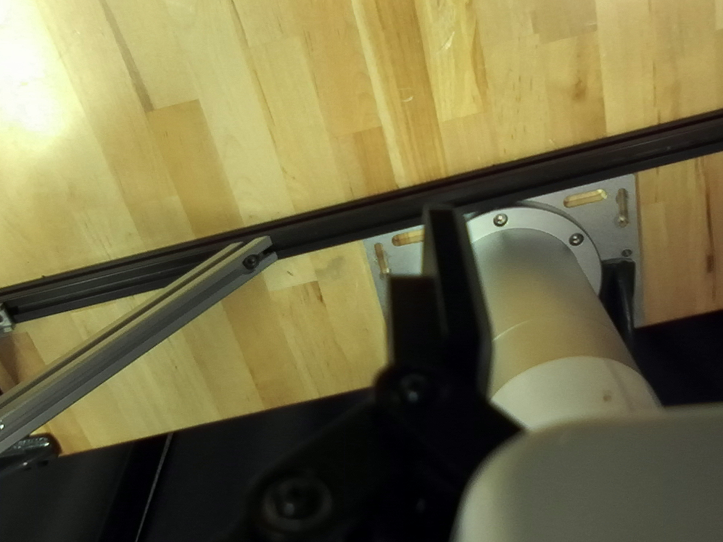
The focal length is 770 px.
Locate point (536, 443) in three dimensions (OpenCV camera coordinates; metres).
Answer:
(0.017, 0.017, 0.076)

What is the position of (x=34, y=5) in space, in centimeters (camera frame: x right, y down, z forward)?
(-18.8, -15.3, 44.0)

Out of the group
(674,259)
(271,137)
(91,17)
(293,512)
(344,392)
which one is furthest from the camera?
(344,392)

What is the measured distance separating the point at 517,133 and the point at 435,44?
0.080 metres

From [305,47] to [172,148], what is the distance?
10.8 centimetres

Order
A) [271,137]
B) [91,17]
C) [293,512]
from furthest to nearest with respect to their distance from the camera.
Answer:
[271,137]
[91,17]
[293,512]

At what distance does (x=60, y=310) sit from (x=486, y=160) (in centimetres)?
30.4

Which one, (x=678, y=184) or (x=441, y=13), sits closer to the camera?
(x=441, y=13)

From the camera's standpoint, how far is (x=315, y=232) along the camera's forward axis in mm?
509

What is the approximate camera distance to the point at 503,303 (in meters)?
0.438

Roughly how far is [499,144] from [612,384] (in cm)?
19.2

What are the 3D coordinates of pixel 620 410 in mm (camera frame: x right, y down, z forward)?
(119, 64, 354)

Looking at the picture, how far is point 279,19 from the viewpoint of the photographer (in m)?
0.449

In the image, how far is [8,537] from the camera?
2.620ft

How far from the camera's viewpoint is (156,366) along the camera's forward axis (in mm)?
574

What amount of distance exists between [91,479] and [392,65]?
2.143ft

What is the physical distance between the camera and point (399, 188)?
0.508m

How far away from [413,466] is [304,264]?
0.438 metres

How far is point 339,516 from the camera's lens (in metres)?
0.092

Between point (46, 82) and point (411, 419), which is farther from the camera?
point (46, 82)

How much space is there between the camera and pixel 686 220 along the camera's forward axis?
525mm

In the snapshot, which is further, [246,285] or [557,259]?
[246,285]

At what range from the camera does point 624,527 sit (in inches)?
2.65
